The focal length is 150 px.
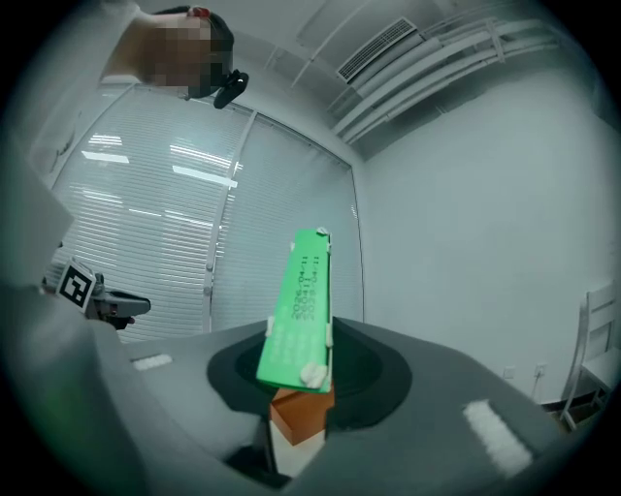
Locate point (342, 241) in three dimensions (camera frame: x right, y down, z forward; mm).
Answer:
(217, -32, 1031)

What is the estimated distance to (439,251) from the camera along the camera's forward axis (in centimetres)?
68.4

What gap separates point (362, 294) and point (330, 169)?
1.054 meters

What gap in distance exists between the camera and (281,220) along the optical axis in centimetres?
80.7

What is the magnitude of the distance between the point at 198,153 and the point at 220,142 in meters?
0.152

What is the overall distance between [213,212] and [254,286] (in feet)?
1.310

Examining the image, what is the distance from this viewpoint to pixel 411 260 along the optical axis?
82.4 cm

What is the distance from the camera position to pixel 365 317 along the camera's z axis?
986 mm

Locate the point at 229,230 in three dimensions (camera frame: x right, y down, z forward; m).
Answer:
(-0.390, -0.077, 0.641)

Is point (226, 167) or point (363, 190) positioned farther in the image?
point (363, 190)

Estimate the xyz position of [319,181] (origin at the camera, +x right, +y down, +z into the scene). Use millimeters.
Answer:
(61, -486, 1046)

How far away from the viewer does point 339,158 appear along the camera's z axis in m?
1.226

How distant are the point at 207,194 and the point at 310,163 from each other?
76.5 cm

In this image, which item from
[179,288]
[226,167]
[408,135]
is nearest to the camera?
[179,288]

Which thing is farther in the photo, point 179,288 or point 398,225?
point 398,225

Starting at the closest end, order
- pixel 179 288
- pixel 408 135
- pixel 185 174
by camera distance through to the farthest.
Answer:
1. pixel 179 288
2. pixel 185 174
3. pixel 408 135

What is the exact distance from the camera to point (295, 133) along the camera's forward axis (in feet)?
3.348

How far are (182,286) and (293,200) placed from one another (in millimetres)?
736

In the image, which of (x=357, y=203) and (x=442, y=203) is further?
(x=357, y=203)

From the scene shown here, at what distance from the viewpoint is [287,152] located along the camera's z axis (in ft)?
3.093

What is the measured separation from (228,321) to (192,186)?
651 mm

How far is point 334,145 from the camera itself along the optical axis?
1268 mm

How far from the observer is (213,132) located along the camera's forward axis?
647 mm
